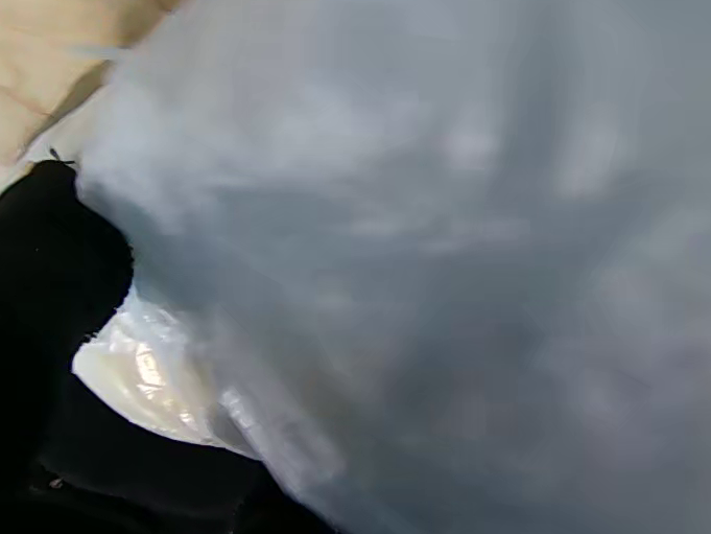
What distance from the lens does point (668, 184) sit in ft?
0.241

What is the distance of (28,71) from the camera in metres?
0.148

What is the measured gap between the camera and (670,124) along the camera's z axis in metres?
0.072

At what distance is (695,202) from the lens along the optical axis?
0.073 metres

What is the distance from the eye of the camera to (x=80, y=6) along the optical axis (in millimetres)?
121

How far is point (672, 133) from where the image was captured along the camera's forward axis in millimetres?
72

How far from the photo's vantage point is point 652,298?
2.94 inches

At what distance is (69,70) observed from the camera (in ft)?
0.488

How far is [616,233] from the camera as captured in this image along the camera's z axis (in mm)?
76
